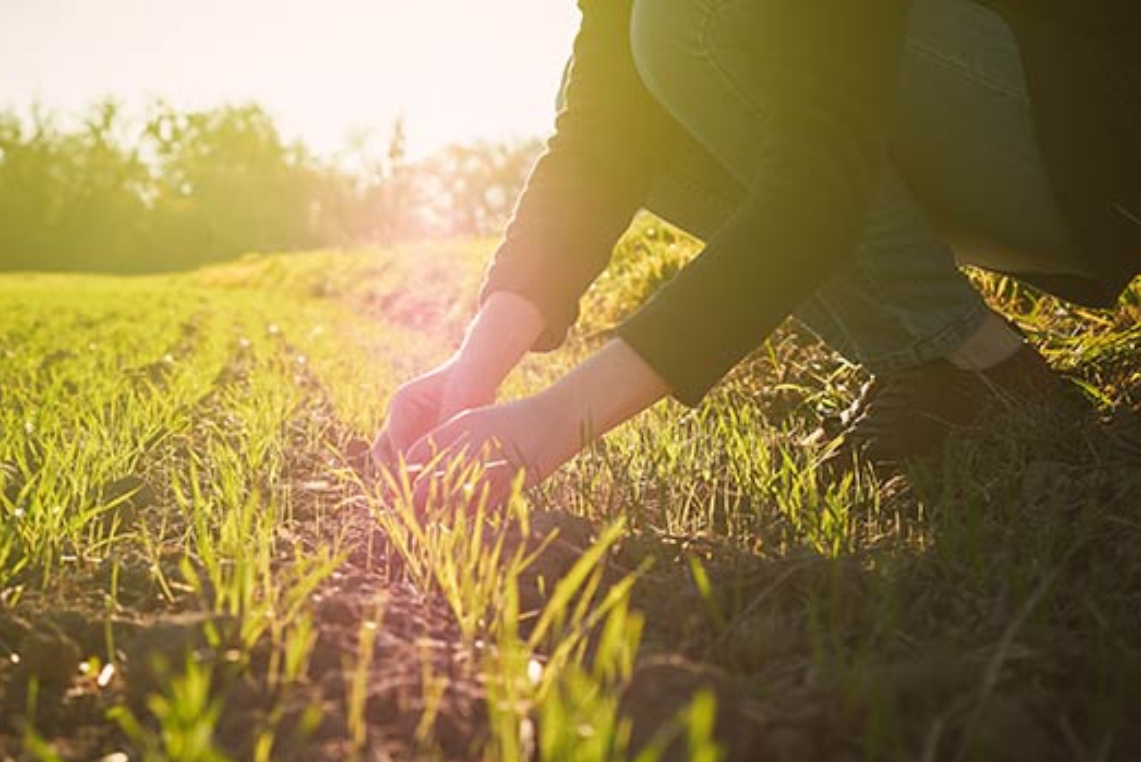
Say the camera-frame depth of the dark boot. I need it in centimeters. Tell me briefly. It's 105.3 centimetres away.
